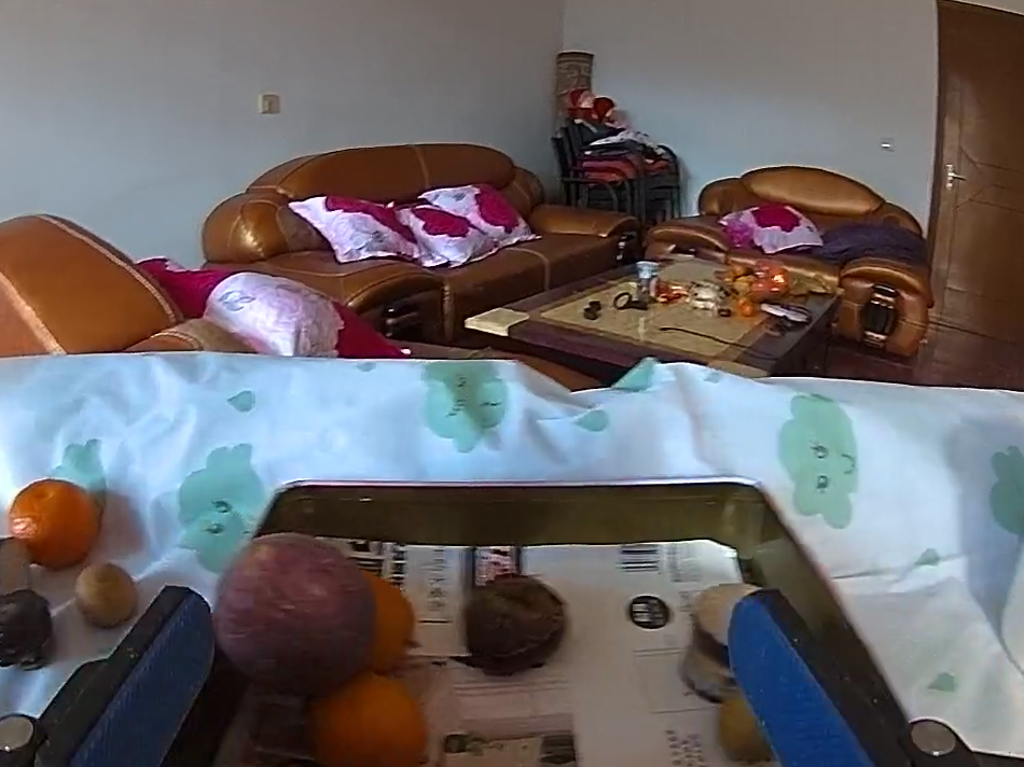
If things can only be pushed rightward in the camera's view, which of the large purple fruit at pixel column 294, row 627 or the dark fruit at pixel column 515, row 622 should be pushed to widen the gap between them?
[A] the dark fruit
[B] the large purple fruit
A
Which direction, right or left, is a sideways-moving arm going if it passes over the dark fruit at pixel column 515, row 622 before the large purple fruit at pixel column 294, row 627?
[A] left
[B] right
A
